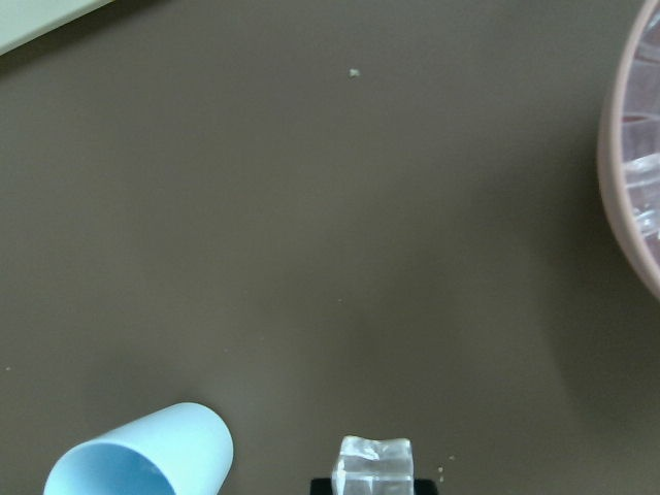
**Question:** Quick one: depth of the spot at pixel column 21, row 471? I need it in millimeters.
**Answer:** 334 millimeters

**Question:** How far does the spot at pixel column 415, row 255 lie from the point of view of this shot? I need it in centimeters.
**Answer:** 27.6 centimeters

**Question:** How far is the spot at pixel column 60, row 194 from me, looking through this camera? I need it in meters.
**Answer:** 0.321 meters

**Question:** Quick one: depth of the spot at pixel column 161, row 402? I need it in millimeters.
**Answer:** 311 millimeters

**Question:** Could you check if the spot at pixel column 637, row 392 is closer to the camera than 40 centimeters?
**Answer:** Yes

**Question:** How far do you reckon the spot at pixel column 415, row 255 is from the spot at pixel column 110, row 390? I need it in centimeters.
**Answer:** 22.0 centimeters

